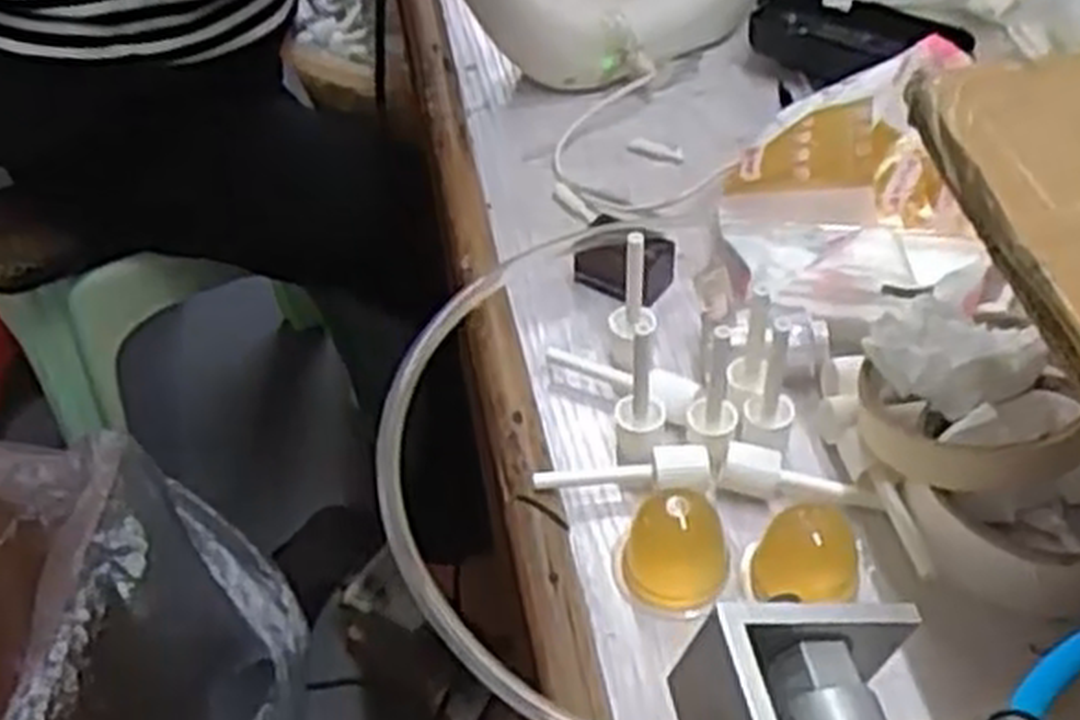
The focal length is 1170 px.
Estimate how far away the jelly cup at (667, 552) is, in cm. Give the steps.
Edge pixels: (676, 490), (676, 615)
Actual size ~ 4.3 cm
Size in pixels = 615 - 490 = 125 px
Depth = focal length * actual size / size in pixels = 1170 * 4.3 / 125 = 40.2 cm
